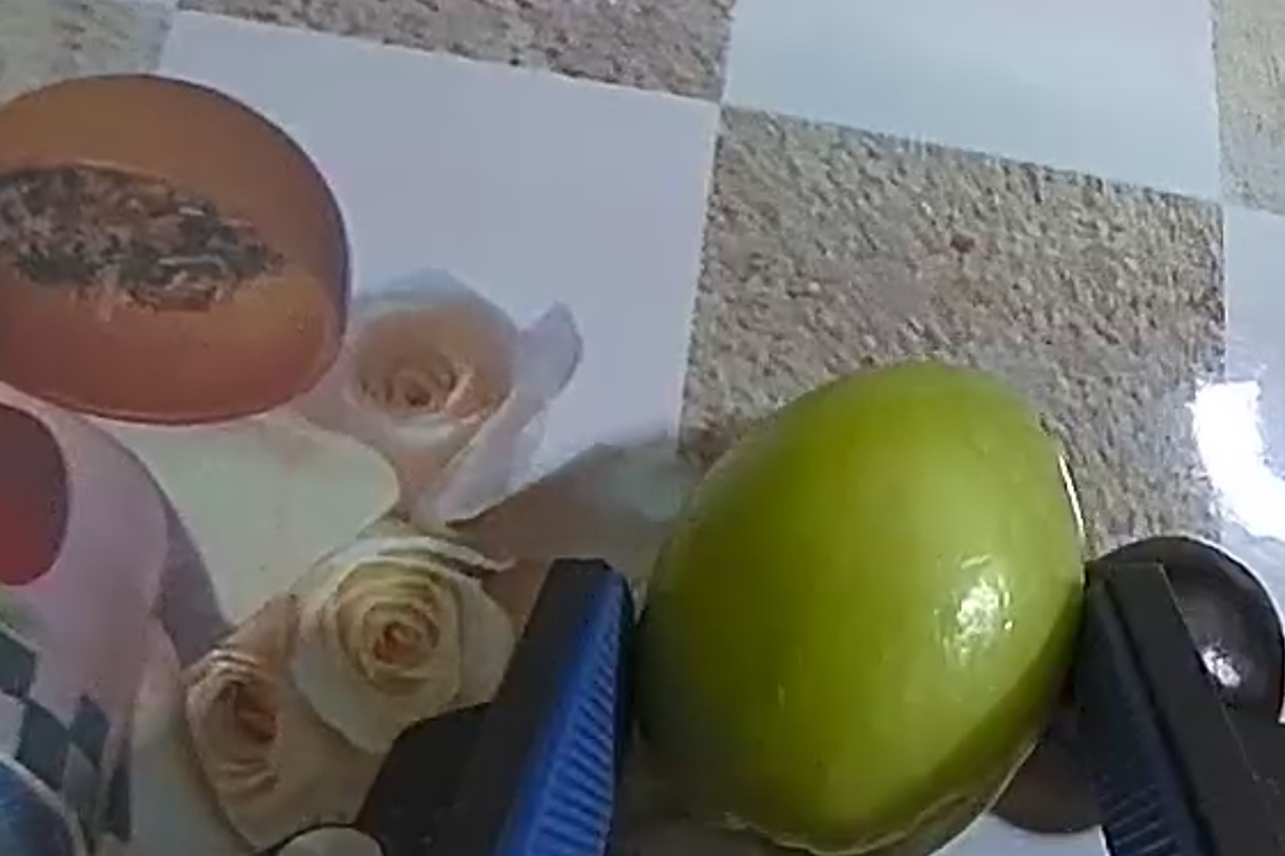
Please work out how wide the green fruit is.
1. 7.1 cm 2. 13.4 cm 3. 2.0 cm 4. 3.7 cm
4. 3.7 cm

